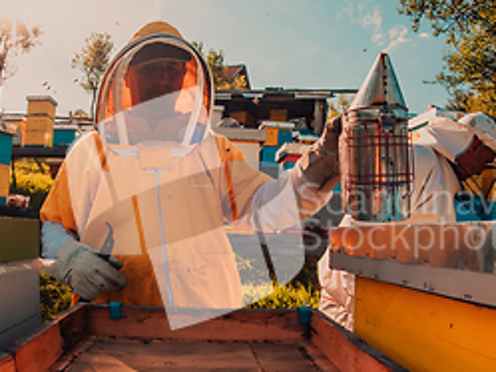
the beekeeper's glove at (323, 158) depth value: 1.3 m.
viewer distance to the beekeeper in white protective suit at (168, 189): 1.4 m.
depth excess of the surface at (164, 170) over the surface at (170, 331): 0.4 m.
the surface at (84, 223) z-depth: 1.4 m.
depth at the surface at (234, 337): 1.1 m.
